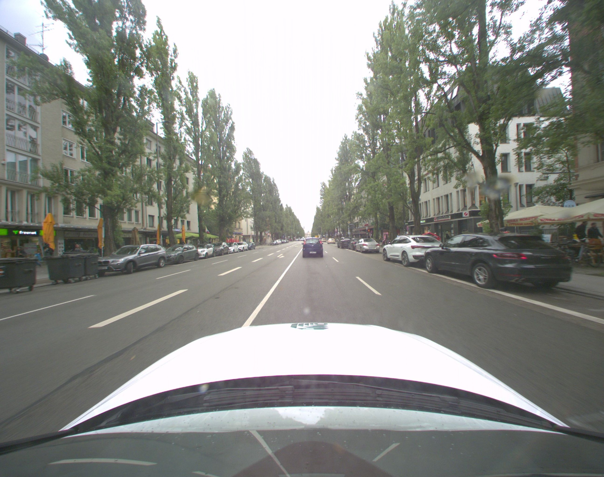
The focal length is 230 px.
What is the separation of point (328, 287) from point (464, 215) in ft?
79.9

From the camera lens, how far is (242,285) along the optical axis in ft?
24.4

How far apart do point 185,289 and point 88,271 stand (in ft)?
26.6

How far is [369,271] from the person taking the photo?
10.0m

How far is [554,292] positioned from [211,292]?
9.22 m

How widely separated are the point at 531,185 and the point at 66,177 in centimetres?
4302

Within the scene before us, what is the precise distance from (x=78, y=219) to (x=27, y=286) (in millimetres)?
19152

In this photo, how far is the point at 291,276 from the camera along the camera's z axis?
9042mm

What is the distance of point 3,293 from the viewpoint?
8818mm

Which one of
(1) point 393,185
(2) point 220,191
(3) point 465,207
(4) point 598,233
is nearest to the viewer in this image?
(4) point 598,233

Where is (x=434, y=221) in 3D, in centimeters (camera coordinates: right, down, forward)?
(1808, -218, 3189)

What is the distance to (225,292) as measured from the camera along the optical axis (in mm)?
6461

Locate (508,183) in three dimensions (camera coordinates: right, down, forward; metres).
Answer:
(21.66, -5.62, 24.20)

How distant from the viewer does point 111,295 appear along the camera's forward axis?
707 cm

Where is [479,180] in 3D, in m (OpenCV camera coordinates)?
(10.07, -3.23, 13.15)

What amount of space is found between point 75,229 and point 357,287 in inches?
1147

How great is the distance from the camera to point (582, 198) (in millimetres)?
14514

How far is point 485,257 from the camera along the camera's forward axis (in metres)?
6.34

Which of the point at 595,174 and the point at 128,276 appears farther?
the point at 595,174

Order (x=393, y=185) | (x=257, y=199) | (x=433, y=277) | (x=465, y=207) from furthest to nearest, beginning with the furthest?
(x=257, y=199) > (x=465, y=207) > (x=393, y=185) > (x=433, y=277)

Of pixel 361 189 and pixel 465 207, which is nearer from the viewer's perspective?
pixel 465 207

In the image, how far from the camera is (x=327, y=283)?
7.42 meters

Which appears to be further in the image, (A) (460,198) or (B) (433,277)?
(A) (460,198)
